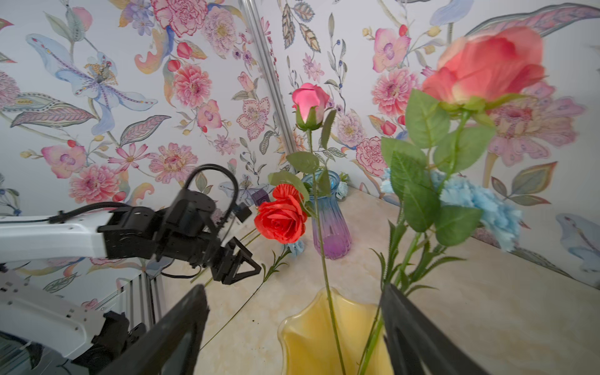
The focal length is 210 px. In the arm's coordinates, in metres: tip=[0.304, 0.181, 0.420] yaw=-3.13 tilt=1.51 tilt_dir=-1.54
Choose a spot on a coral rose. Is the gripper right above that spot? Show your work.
Coral rose: at (487, 64)
Spot straight below the gripper: below the image
Offset right in the image ≈ 0.169 m
Offset up in the image ≈ 0.131 m
Image right, in the arm's axes = (cos(yaw), sin(yaw)) = (cos(-3.13), sin(-3.13)) = (-1.000, -0.012)
Image up, in the arm's axes = (-sin(yaw), cos(yaw)) = (0.012, -1.000)
Move = offset right × image right + offset up × image up = 0.169 × (-1.000, -0.012) + 0.131 × (0.012, -1.000) = (-0.167, -0.133) m
New position = tip + move = (0.304, 0.181) + (-0.167, -0.133) = (0.137, 0.048) m
Length of the move = √((-0.167)² + (-0.133)²) = 0.213 m
Lined up (within 0.02 m)? 0.213 ≥ 0.02, so no
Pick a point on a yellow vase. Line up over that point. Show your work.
Yellow vase: at (311, 335)
Spot straight below the gripper: below the image
Offset right in the image ≈ -0.033 m
Offset up in the image ≈ 0.084 m
Image right, in the arm's axes = (cos(yaw), sin(yaw)) = (cos(-3.13), sin(-3.13)) = (-1.000, -0.012)
Image up, in the arm's axes = (-sin(yaw), cos(yaw)) = (0.012, -1.000)
Move = offset right × image right + offset up × image up = -0.033 × (-1.000, -0.012) + 0.084 × (0.012, -1.000) = (0.034, -0.084) m
New position = tip + move = (0.304, 0.181) + (0.034, -0.084) = (0.338, 0.097) m
Length of the move = √(0.034² + (-0.084)²) = 0.091 m
Lined up before moving (within 0.02 m)? 0.091 ≥ 0.02, so no
